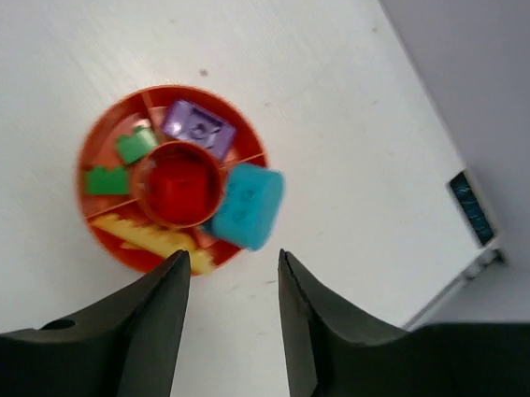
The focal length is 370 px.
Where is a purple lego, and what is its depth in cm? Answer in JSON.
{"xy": [189, 123], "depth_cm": 29.9}
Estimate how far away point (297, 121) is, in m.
0.402
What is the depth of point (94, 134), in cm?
27.6
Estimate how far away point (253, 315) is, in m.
0.413
